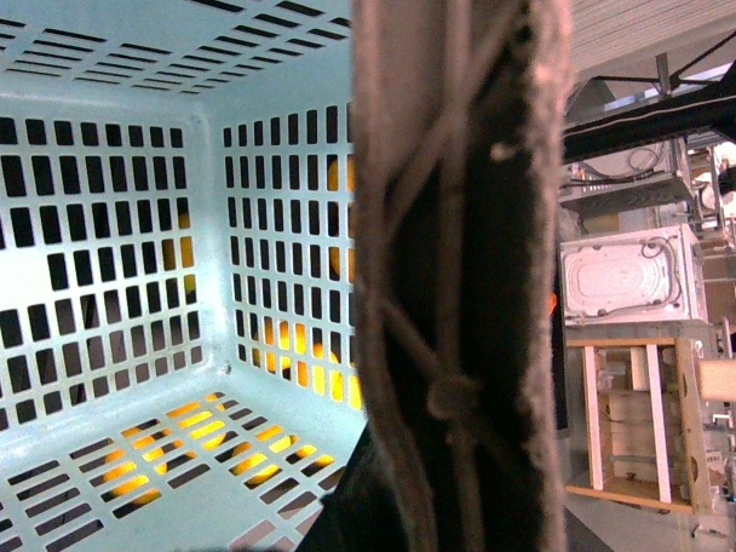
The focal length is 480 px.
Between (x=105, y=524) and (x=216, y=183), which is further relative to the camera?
(x=216, y=183)

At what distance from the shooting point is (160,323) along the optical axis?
0.33 m

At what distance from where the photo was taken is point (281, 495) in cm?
25.8

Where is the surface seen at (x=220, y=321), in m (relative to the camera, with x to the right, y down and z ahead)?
(-0.108, 0.033, 0.354)

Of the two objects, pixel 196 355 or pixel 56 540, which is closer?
pixel 56 540

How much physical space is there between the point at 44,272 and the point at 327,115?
7.15 inches

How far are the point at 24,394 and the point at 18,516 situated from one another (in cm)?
6.6

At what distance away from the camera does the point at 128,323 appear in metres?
0.31

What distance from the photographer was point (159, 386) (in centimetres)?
33.2

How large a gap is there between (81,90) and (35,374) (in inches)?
6.40

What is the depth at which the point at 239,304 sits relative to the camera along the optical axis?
0.34m

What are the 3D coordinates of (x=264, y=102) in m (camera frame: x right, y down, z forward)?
(-0.060, -0.100, 0.280)

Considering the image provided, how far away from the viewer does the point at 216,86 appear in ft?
0.91

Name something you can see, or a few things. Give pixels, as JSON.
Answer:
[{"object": "handle", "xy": [454, 231]}]

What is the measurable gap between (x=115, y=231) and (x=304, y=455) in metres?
0.18

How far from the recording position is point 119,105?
0.28m

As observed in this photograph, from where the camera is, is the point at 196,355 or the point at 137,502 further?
the point at 196,355

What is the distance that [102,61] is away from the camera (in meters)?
0.23
